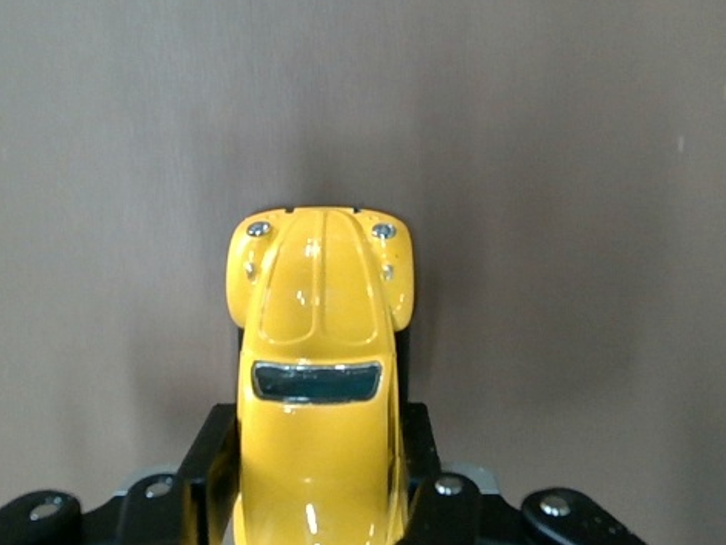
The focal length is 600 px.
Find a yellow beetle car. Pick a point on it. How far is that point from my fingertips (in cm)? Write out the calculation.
Where the fingertips would meet: pixel (318, 435), depth ≈ 16.4 cm
Yellow beetle car: pixel (317, 382), depth ≈ 13.7 cm
Ahead = object depth − fingertip depth = 13.7 − 16.4 = -2.7 cm
Right of the fingertips ≈ 0.2 cm
Down from the fingertips ≈ -2.3 cm
Total distance = √(ahead² + right² + down²) = √((-2.7)² + 0.2² + (-2.3)²) = 3.6 cm
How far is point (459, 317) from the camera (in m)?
0.167
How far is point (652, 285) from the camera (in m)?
0.168
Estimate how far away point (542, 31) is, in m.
0.161
